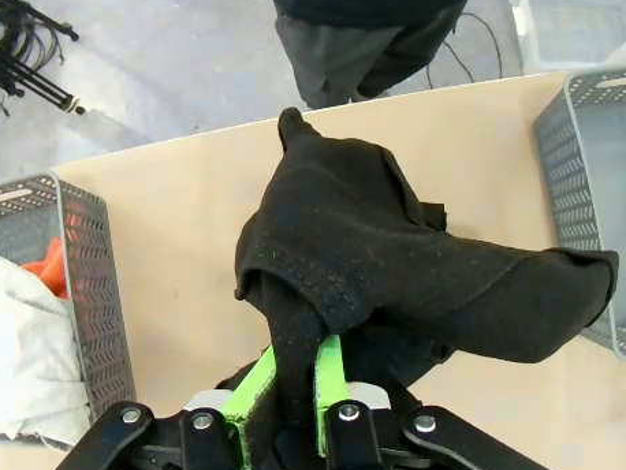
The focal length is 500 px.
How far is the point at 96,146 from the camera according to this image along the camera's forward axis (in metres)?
1.54

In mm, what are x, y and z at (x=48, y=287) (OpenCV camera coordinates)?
(-285, 60, 481)

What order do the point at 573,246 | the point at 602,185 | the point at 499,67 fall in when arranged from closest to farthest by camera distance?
the point at 573,246
the point at 602,185
the point at 499,67

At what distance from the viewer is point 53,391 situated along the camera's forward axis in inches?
16.17

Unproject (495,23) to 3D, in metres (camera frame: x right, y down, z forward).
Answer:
(0.612, -0.691, 1.459)

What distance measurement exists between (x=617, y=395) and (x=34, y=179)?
752 mm

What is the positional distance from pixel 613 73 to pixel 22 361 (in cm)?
67.4

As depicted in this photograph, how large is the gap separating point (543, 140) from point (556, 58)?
1068 millimetres

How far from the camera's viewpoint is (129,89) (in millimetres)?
1547

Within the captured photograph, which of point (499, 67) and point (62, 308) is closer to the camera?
point (62, 308)

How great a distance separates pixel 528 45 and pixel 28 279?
1.46 meters

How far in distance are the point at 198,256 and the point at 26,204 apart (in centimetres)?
24.5

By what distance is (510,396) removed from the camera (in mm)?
547

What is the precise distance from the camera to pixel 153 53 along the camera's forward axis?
154.7cm

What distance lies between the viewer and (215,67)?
152.6 cm

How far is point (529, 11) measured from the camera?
129.1 cm

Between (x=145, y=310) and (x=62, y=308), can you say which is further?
(x=145, y=310)

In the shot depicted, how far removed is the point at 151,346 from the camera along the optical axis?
1.915 ft

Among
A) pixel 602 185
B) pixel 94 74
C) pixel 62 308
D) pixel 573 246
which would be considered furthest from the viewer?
pixel 94 74

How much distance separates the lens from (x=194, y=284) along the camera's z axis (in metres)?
0.58

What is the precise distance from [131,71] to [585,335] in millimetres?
1554

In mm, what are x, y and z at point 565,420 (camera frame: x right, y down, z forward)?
(319, 237, 539)
